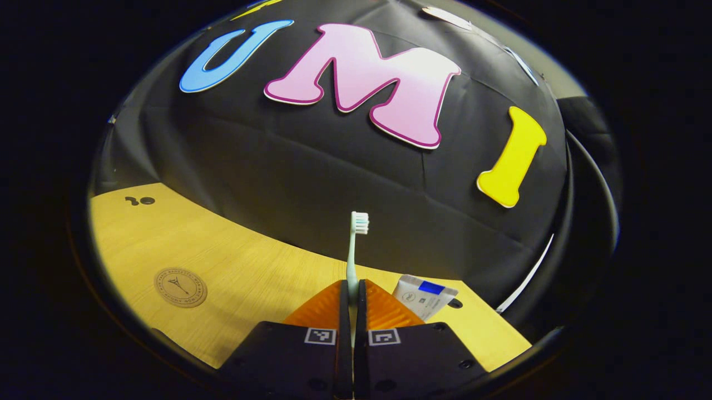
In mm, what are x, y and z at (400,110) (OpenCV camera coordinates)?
(86, -202, 286)

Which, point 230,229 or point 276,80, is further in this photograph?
point 230,229

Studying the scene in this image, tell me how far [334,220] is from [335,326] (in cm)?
29.7

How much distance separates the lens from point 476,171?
34.0cm

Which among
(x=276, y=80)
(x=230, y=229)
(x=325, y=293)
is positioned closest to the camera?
(x=325, y=293)

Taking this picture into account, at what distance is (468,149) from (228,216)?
1.976ft

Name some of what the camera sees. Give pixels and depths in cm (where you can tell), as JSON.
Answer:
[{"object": "coaster", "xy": [180, 287]}, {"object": "toothbrush", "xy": [351, 272], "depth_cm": 13.9}]

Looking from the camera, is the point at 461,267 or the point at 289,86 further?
the point at 461,267

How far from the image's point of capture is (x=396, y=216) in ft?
1.186

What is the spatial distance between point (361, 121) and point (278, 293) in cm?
36.5

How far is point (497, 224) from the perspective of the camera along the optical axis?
15.40 inches

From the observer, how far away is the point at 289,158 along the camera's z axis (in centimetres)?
30.9

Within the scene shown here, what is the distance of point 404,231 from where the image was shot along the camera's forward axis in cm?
37.5

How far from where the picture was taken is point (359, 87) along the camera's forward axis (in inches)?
10.36

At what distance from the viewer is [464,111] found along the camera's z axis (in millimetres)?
291

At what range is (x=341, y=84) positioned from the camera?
258mm

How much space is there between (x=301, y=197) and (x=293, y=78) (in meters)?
0.277

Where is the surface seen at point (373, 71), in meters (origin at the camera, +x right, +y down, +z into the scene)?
(0.036, -0.293, 0.252)
